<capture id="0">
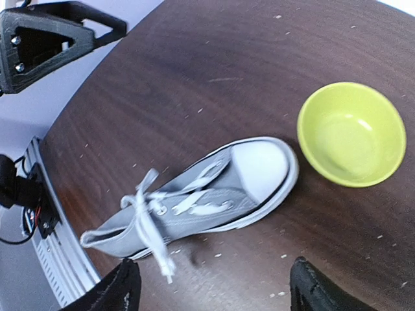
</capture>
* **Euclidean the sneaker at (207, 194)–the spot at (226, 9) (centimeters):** 39.1
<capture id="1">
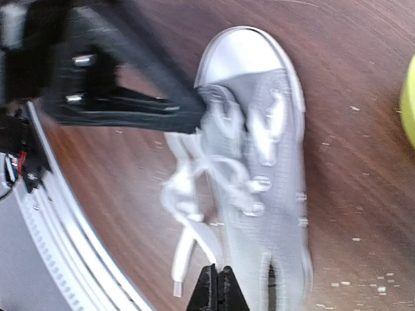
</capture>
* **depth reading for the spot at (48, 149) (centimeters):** 29.4
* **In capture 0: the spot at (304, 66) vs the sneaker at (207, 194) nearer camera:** sneaker at (207, 194)
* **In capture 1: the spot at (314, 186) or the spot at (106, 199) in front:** spot at (314, 186)
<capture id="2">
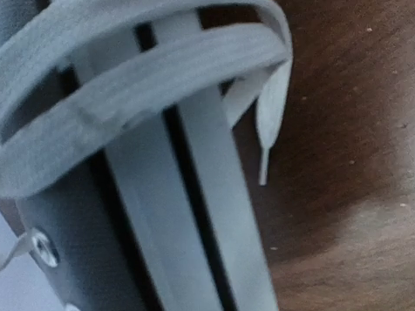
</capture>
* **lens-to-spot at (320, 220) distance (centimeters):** 12.5
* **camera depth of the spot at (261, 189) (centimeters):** 13.5
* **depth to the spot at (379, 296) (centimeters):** 12.4
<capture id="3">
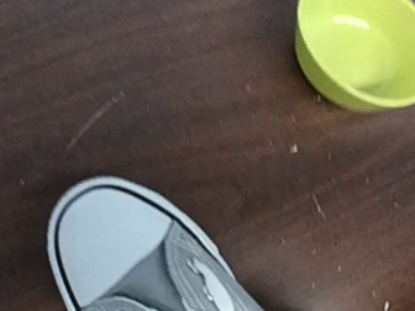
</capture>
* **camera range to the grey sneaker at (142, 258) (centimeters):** 20.8
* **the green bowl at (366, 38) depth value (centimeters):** 31.2
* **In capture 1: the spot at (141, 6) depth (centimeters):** 27.8
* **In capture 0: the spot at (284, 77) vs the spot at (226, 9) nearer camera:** spot at (284, 77)
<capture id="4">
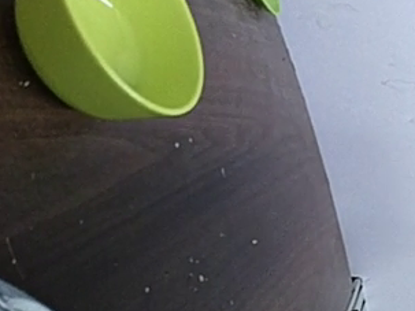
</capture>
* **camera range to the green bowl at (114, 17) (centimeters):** 25.7
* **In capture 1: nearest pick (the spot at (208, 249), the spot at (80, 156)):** spot at (208, 249)
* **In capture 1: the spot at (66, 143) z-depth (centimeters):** 28.2
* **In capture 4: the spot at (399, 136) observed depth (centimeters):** 71.0
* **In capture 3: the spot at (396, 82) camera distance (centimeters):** 29.6
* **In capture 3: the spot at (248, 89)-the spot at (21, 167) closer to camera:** spot at (21, 167)
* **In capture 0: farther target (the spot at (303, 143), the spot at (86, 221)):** spot at (86, 221)
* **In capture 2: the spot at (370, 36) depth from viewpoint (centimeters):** 8.7
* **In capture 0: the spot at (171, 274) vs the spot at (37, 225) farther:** spot at (37, 225)
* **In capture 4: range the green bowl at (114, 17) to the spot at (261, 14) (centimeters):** 42.7
